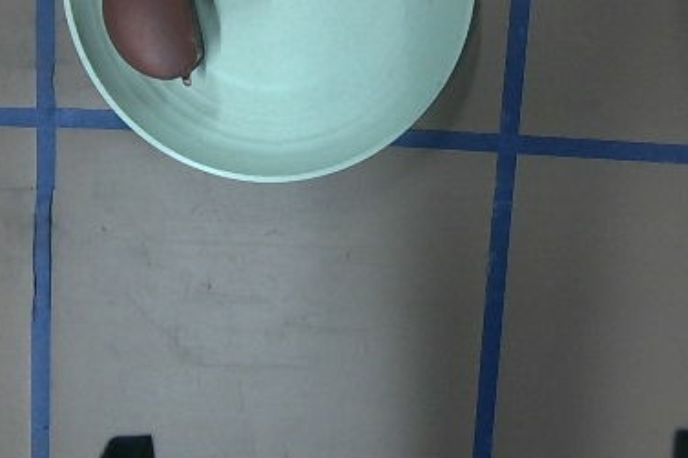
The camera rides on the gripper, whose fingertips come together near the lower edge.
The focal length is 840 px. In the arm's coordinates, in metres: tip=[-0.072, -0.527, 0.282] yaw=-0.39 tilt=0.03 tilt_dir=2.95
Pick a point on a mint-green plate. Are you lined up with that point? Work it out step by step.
Mint-green plate: at (331, 46)
Where the gripper would land: (383, 197)
Error right in the picture ~ -0.027 m
Error up in the picture ~ 0.079 m
Picture right, in the arm's axes = (cos(yaw), sin(yaw)) = (cos(-0.39), sin(-0.39)) = (0.925, -0.380)
Picture up, in the arm's axes = (-sin(yaw), cos(yaw)) = (0.380, 0.925)
Move = error right * picture right + error up * picture up = -0.027 * (0.925, -0.380) + 0.079 * (0.380, 0.925) = (0.005, 0.083) m
Goal = tip + move = (-0.072, -0.527) + (0.005, 0.083) = (-0.067, -0.444) m
Length of the move = sqrt(0.005**2 + 0.083**2) = 0.083 m
Lined up (within 0.02 m)? 0.083 >= 0.02, so no
